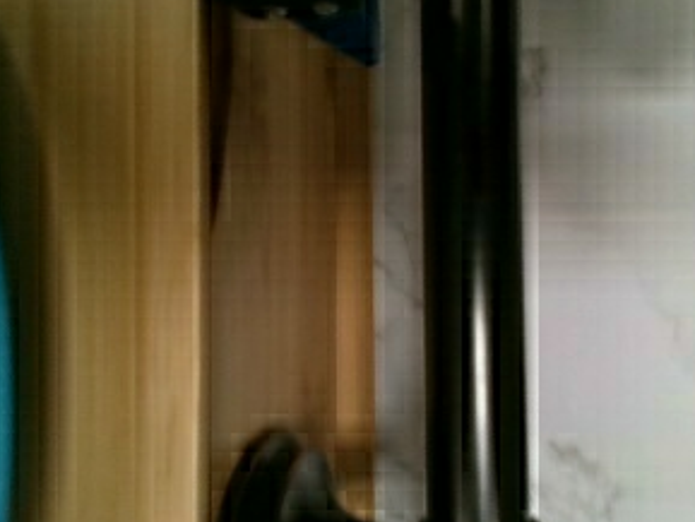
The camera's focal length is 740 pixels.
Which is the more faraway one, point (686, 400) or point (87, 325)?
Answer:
point (686, 400)
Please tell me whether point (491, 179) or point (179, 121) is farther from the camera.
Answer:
point (491, 179)
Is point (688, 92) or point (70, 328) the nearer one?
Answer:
point (70, 328)
